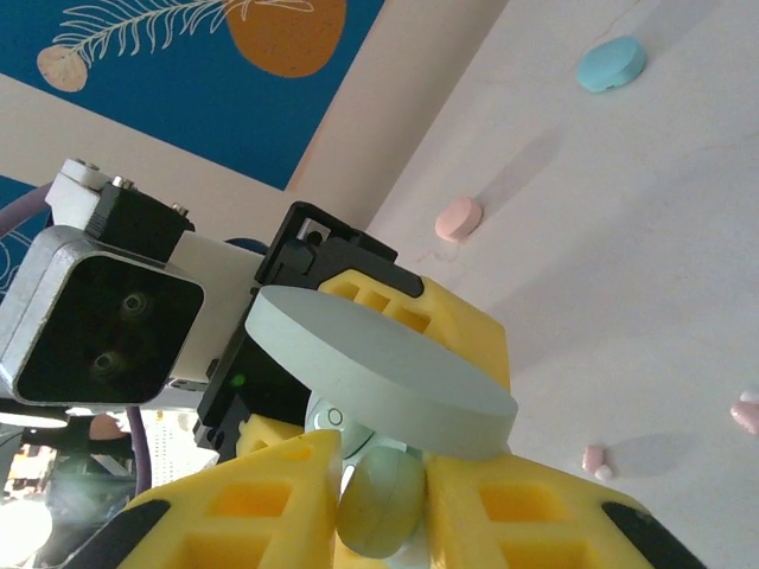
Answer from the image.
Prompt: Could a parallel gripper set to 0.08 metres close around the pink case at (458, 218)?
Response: Yes

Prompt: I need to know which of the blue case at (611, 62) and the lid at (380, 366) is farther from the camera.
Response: blue case

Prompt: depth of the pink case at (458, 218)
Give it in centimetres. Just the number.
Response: 54.6

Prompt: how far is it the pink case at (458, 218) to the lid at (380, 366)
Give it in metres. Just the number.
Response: 0.487

